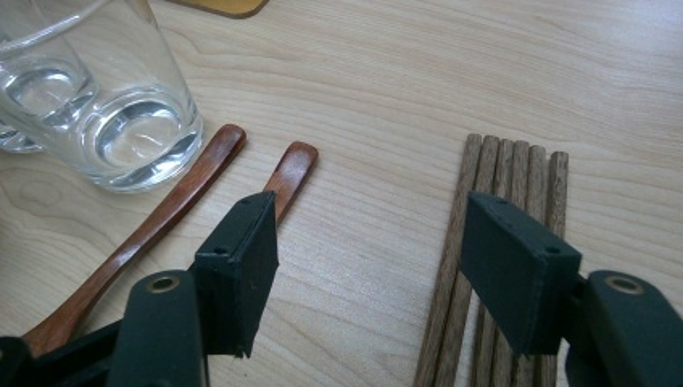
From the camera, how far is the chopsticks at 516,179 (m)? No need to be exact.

The chopsticks at 516,179 sits about 0.16m away.

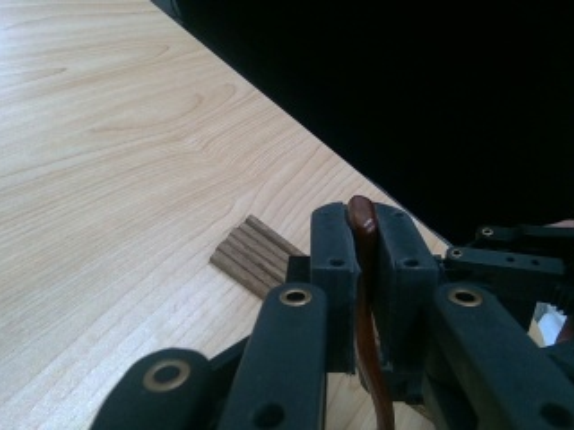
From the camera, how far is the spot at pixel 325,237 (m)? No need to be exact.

The spot at pixel 325,237 sits about 0.09m away.

